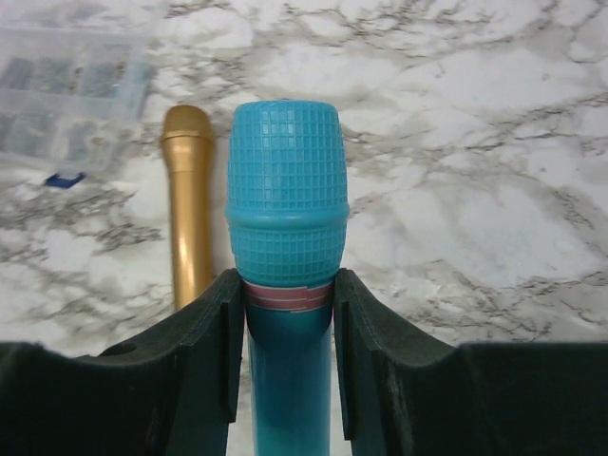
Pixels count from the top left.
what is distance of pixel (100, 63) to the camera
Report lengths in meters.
About 0.393 meters.

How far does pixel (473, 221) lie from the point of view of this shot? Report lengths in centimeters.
30.3 centimeters, roughly.

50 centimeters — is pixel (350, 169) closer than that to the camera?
Yes

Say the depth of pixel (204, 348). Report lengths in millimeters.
Roughly 81 millimeters.

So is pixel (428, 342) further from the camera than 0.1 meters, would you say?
No

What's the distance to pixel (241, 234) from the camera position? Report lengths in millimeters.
Its depth is about 123 millimeters.

